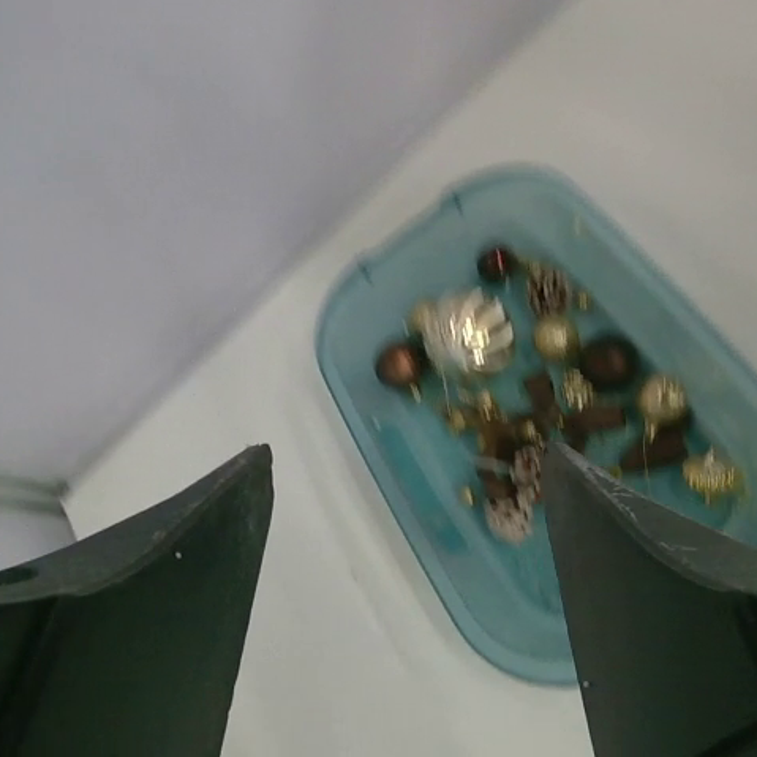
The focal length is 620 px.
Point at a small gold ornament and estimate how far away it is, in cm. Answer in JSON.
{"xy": [662, 400], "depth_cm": 45.3}
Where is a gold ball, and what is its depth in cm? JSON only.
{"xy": [557, 338], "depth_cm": 49.8}
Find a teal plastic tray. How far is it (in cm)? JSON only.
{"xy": [497, 590], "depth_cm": 47.6}
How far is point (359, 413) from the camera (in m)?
0.495
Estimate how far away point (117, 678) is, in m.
0.072
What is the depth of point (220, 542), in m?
0.110
